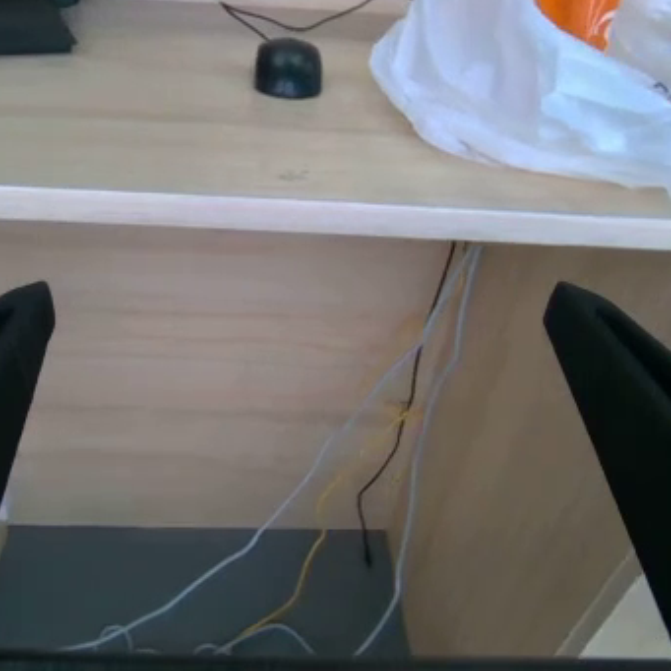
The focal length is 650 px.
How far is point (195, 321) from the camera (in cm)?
96.5
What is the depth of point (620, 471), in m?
0.107
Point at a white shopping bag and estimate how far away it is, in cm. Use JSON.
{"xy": [612, 91], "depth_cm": 30.2}
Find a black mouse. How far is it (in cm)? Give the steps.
Pixel: (288, 67)
Opposite edges: (254, 68), (321, 68)
Size in the image = 321 - 254 = 67 px
Real size: about 5.0 cm
Distance from the camera = focal length * real size / size in the image = 650 * 5.0 / 67 = 48.5 cm
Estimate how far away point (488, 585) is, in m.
0.831
